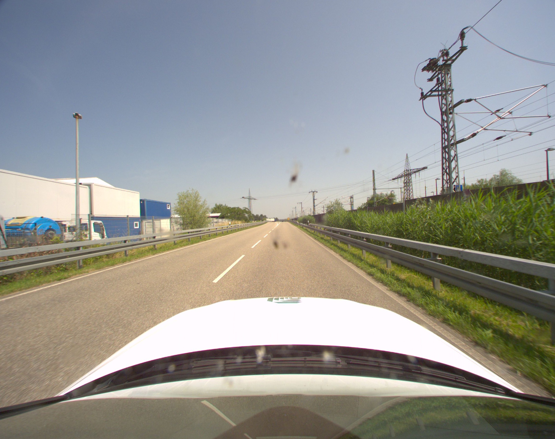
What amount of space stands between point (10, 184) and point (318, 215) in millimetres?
46473

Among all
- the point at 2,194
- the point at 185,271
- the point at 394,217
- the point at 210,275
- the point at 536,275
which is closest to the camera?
the point at 536,275

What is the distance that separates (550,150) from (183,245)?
31615mm

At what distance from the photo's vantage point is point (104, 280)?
538 centimetres

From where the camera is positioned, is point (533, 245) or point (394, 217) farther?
point (394, 217)

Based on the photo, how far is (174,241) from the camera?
12.9 m

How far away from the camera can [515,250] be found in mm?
4244

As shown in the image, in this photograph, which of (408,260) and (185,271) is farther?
(185,271)

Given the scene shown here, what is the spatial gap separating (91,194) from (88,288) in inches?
685

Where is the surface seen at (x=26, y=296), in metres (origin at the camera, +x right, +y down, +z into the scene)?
(-5.27, 1.60, 4.29)

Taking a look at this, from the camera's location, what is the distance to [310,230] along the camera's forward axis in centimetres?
2572

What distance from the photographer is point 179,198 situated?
19493 mm

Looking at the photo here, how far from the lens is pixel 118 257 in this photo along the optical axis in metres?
8.54

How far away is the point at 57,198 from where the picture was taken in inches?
570

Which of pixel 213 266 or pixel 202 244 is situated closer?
pixel 213 266

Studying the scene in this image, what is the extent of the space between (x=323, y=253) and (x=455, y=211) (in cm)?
479

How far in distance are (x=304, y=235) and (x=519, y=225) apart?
585 inches

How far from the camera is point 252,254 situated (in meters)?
9.12

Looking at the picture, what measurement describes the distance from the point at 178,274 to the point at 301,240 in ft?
32.9

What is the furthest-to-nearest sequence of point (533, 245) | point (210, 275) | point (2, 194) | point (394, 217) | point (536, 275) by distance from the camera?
point (2, 194), point (394, 217), point (210, 275), point (533, 245), point (536, 275)

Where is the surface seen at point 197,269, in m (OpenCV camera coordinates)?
(-2.62, 1.57, 6.48)

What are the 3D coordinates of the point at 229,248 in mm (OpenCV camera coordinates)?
(-2803, 1595, 11272)

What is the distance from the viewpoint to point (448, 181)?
12.4 meters
